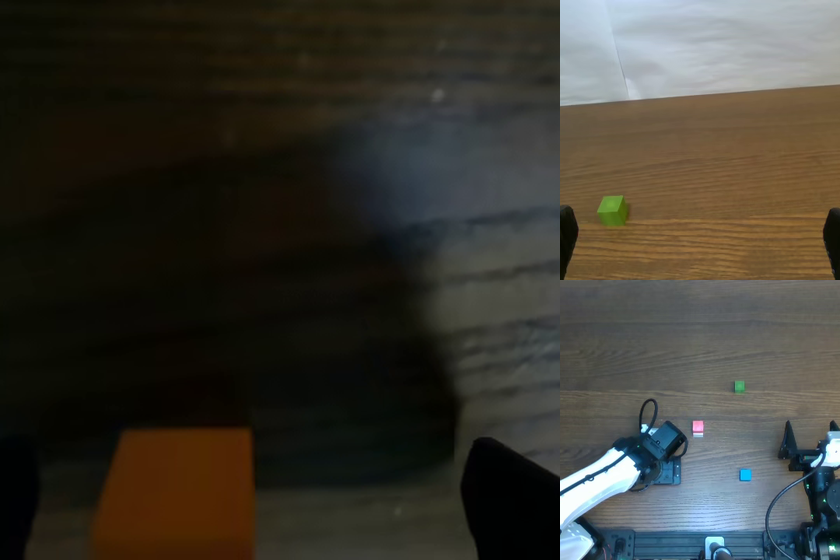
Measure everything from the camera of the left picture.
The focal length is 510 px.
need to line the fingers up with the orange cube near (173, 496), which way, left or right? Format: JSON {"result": "left"}
